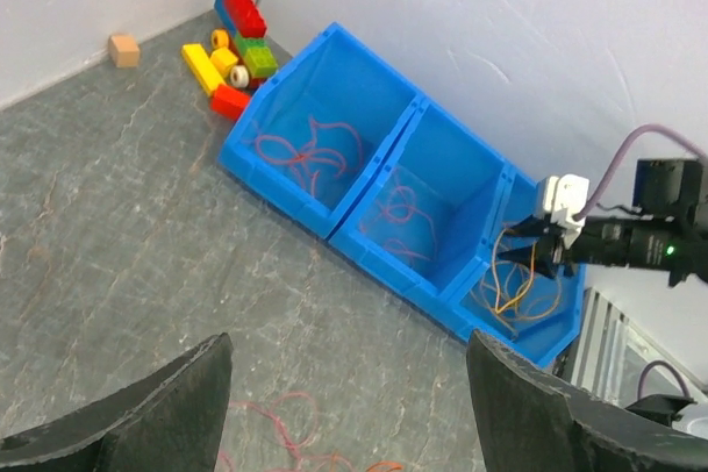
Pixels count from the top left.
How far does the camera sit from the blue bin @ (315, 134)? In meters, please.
0.690 m.
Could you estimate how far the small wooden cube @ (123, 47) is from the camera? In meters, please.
0.577 m.
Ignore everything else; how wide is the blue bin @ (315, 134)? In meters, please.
0.151 m.
